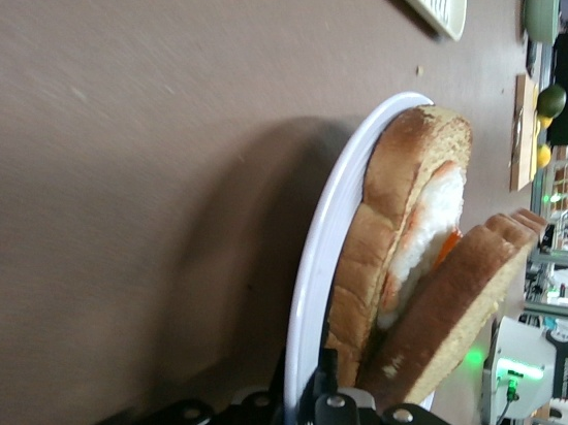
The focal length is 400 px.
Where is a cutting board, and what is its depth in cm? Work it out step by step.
Position in the image: (524, 142)
Edge pixels: (523, 187), (526, 75)
Size in the image = √((526 − 523)² + (187 − 75)²) = 112 px
True size ≈ 24.8 cm
Distance from the camera = focal length × true size ÷ size in the image = 400 × 24.8 ÷ 112 = 88.6 cm
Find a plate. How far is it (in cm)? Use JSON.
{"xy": [341, 198], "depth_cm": 14.6}
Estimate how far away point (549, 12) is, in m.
0.78
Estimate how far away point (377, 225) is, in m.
0.16
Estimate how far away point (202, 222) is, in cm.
13.4
